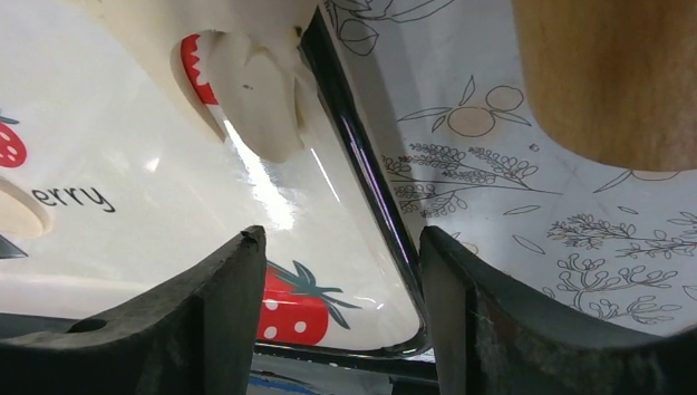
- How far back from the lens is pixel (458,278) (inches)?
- 4 in.
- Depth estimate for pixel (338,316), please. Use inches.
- 9 in.
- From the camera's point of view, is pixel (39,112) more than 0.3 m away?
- No.
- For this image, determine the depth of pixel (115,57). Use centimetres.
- 13 cm.
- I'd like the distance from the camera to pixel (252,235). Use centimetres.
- 13 cm.
